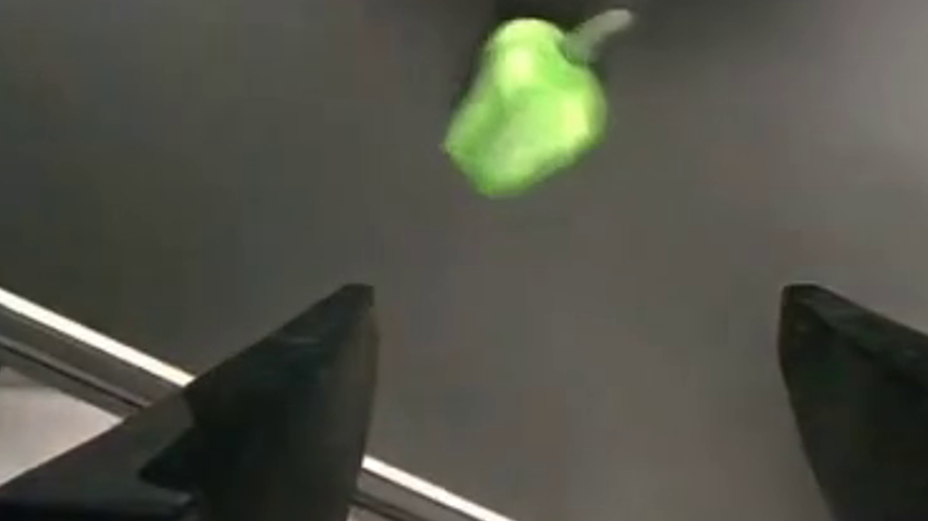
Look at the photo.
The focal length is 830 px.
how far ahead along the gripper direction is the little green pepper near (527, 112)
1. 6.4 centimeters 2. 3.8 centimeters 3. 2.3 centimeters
1
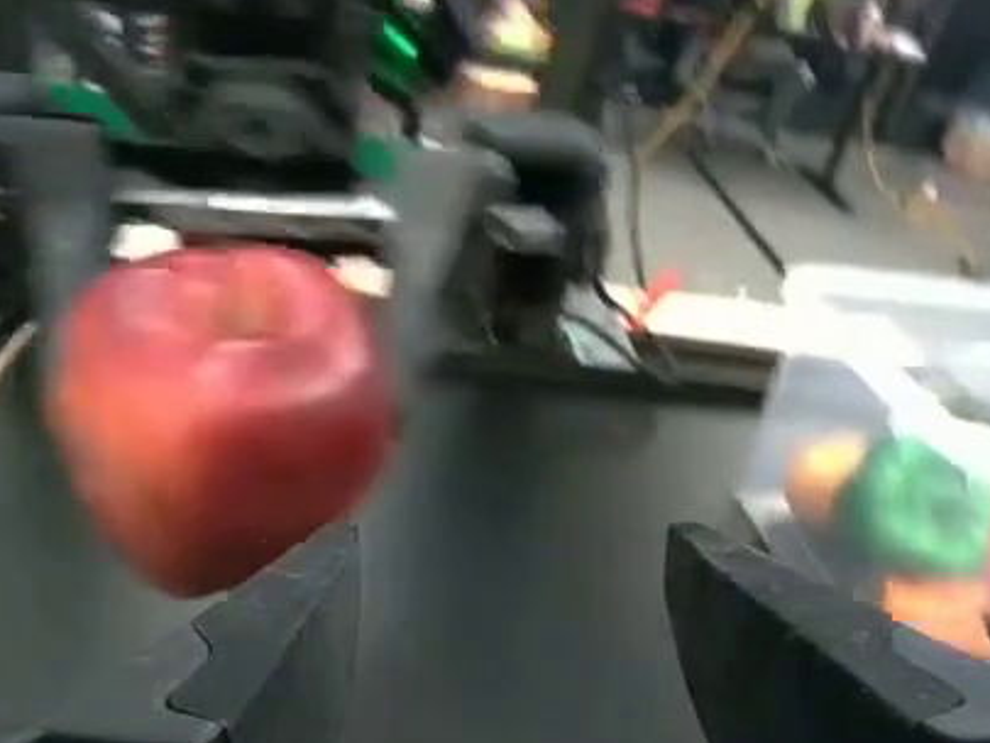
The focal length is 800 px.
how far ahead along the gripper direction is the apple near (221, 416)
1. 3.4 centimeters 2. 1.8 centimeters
1
